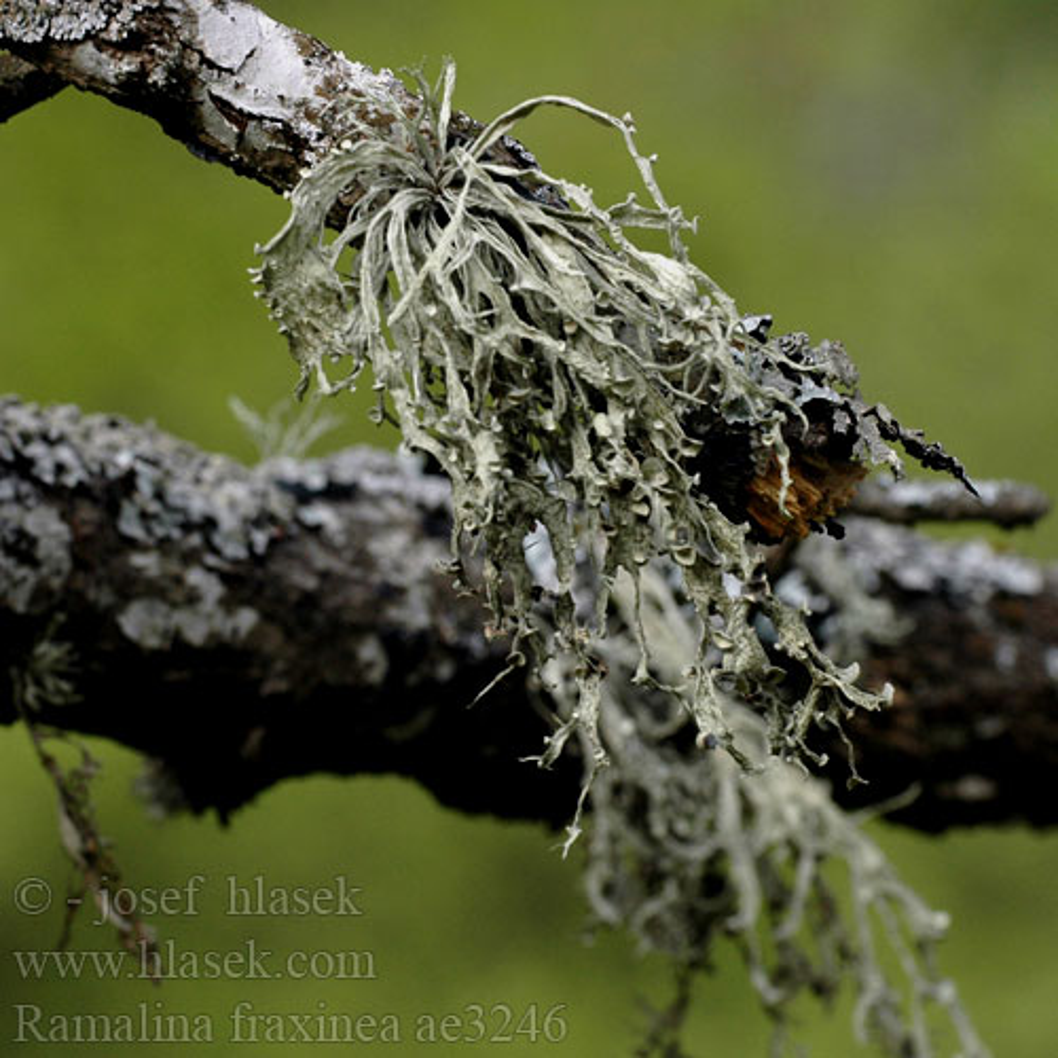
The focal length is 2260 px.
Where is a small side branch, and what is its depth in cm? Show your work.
Position in the image: (951, 502)
Opposite edges: (853, 500), (1050, 504)
Apparent size = sqrt((1050 - 853)**2 + (504 - 500)**2) = 197 px
True size ~ 2.6 cm
Distance = focal length * true size / apparent size = 2260 * 2.6 / 197 = 29.8 cm
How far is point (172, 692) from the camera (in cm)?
24.7
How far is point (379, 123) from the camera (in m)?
0.167
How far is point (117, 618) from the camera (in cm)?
23.7
